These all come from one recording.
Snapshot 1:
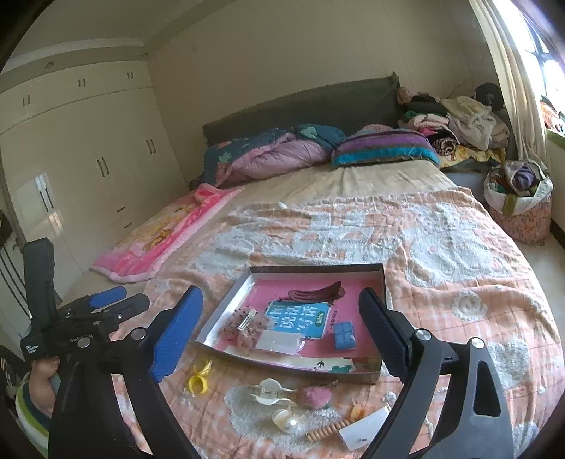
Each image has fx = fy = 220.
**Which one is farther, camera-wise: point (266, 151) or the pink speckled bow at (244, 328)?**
Point (266, 151) is more distant.

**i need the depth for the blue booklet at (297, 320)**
I'd say 1.2 feet.

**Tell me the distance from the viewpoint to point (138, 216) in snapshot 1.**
Point (138, 216) in snapshot 1 sits about 7.2 feet away.

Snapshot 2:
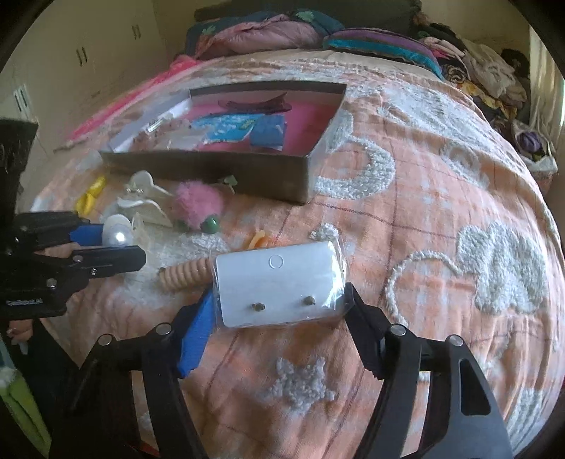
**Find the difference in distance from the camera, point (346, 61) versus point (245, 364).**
1.6 feet.

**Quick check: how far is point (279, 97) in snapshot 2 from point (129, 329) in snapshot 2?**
Estimated: 1.1 feet.

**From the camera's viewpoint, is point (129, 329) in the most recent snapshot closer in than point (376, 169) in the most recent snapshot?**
yes

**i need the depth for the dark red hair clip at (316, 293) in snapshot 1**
It's 1.3 feet away.

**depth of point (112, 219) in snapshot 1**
6.1 feet from the camera.

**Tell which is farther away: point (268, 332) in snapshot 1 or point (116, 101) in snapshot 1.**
The more distant is point (116, 101) in snapshot 1.

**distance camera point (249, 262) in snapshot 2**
It's 0.4 feet away.

